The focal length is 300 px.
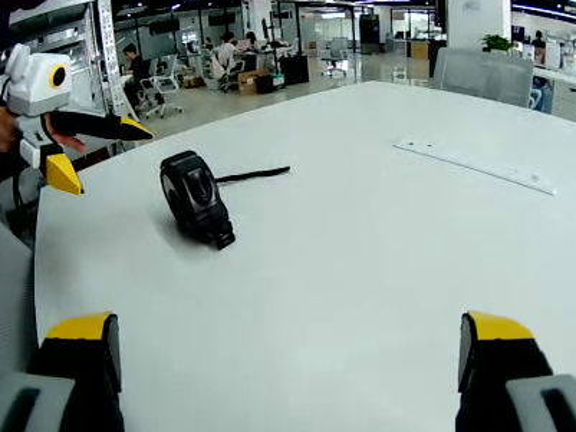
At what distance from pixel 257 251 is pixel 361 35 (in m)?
6.095

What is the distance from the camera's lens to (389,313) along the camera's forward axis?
0.223 metres

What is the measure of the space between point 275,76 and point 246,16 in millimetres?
2018

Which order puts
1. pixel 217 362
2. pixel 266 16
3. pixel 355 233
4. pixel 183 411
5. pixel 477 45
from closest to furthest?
pixel 183 411 < pixel 217 362 < pixel 355 233 < pixel 477 45 < pixel 266 16

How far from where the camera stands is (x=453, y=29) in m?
3.969

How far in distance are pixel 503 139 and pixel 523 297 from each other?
0.430m

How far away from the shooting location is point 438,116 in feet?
2.069

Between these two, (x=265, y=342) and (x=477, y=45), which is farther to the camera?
(x=477, y=45)

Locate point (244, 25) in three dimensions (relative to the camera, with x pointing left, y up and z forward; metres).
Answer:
(0.909, 3.865, 5.288)

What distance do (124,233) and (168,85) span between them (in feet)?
17.050

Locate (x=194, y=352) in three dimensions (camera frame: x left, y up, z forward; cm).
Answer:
(6.9, -10.5, 20.7)

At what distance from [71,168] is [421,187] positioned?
0.400 metres

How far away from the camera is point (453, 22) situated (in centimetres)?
390.9

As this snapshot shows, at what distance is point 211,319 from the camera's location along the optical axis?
0.234 metres

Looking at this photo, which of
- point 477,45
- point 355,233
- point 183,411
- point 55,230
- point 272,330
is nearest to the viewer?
point 183,411

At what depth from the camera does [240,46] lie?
16.229ft

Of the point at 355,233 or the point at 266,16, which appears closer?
the point at 355,233

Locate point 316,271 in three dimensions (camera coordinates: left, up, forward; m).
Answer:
(-0.026, -0.051, 0.273)

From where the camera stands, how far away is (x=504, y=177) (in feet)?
1.219

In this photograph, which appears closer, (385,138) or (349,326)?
(349,326)

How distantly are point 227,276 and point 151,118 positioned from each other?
14.356 feet

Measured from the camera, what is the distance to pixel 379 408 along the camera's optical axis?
6.28 inches

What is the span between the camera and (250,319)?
0.763ft
